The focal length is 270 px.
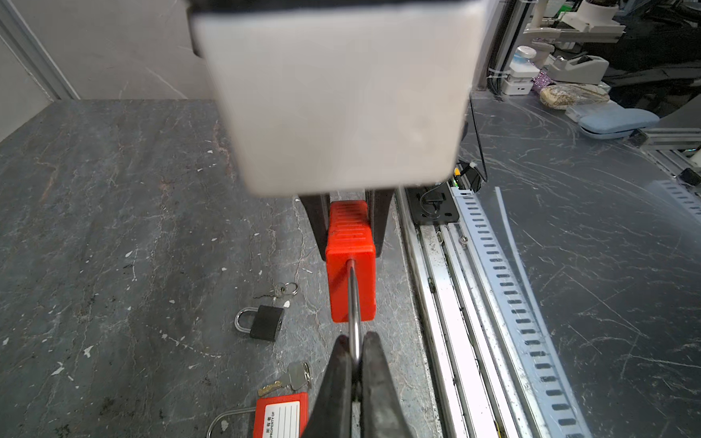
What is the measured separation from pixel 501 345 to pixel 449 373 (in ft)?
0.223

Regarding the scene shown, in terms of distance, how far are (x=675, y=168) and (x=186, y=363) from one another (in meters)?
0.825

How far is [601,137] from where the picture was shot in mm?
522

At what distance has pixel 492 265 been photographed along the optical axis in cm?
35.6

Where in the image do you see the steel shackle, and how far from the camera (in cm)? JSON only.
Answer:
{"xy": [353, 302], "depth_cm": 10.0}

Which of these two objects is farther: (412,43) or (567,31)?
(567,31)

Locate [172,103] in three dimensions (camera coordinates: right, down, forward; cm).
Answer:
(-39.9, -24.4, 59.8)

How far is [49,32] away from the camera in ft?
1.814

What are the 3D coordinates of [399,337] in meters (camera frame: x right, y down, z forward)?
(0.055, 0.122, 0.305)

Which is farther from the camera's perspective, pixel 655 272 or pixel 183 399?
pixel 655 272

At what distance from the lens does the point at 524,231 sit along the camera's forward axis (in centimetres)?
38.9

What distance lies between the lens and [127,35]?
56.6 centimetres

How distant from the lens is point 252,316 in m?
0.316

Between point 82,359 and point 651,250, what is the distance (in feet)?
2.330

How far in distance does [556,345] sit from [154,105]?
31.82 inches

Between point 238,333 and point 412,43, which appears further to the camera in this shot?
point 238,333

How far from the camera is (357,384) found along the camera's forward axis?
3.07 inches

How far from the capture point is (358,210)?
0.137m
